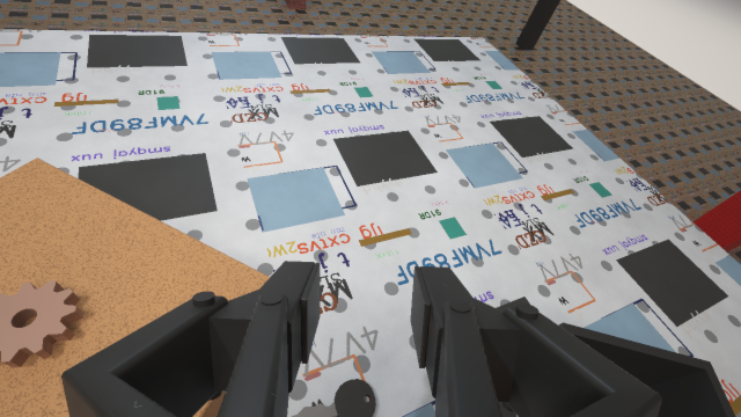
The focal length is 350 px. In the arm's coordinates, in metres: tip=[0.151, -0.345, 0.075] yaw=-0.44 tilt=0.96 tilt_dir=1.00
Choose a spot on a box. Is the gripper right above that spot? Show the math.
Box: at (101, 270)
Where the gripper would land if lowered straight down: (324, 386)
Error right in the picture ≈ -0.128 m
Error up in the picture ≈ 0.039 m
Picture right, in the arm's axes = (cos(yaw), sin(yaw)) = (cos(-0.44), sin(-0.44)) = (0.905, -0.426)
Picture up, in the arm's axes = (-sin(yaw), cos(yaw)) = (0.426, 0.905)
Move = error right · picture right + error up · picture up = -0.128 · (0.905, -0.426) + 0.039 · (0.426, 0.905) = (-0.099, 0.090) m
Goal = tip + move = (0.151, -0.345) + (-0.099, 0.090) = (0.052, -0.255) m
Distance to move = √((-0.099)² + 0.090²) = 0.134 m
Lined up (within 0.02 m)? 0.134 ≥ 0.02, so no
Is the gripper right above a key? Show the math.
Key: at (345, 402)
Where the gripper would land if lowered straight down: (324, 386)
Error right in the picture ≈ 0.011 m
Error up in the picture ≈ -0.008 m
Picture right, in the arm's axes = (cos(yaw), sin(yaw)) = (cos(-0.44), sin(-0.44)) = (0.905, -0.426)
Picture up, in the arm's axes = (-sin(yaw), cos(yaw)) = (0.426, 0.905)
Move = error right · picture right + error up · picture up = 0.011 · (0.905, -0.426) + (-0.008) · (0.426, 0.905) = (0.007, -0.012) m
Goal = tip + move = (0.151, -0.345) + (0.007, -0.012) = (0.158, -0.357) m
Distance to move = √(0.007² + (-0.012)²) = 0.014 m
Lined up (within 0.02 m)? 0.014 < 0.02, so yes
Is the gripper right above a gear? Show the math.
Gear: at (45, 327)
Where the gripper would land if lowered straight down: (324, 386)
Error right in the picture ≈ -0.131 m
Error up in the picture ≈ 0.006 m
Picture right, in the arm's axes = (cos(yaw), sin(yaw)) = (cos(-0.44), sin(-0.44)) = (0.905, -0.426)
Picture up, in the arm's axes = (-sin(yaw), cos(yaw)) = (0.426, 0.905)
Move = error right · picture right + error up · picture up = -0.131 · (0.905, -0.426) + 0.006 · (0.426, 0.905) = (-0.116, 0.061) m
Goal = tip + move = (0.151, -0.345) + (-0.116, 0.061) = (0.035, -0.284) m
Distance to move = √((-0.116)² + 0.061²) = 0.131 m
Lined up (within 0.02 m)? 0.131 ≥ 0.02, so no
